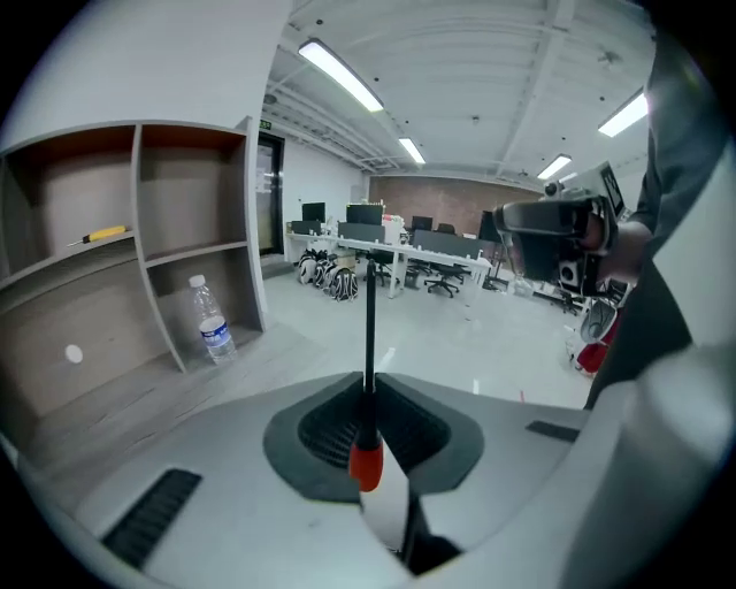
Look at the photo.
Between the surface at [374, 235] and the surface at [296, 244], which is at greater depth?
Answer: The surface at [296, 244]
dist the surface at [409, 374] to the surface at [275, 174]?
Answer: 12.8 feet
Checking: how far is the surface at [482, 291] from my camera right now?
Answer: 10.8 feet
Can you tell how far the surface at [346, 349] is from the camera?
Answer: 5.0 feet
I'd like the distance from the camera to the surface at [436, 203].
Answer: 14.1 feet
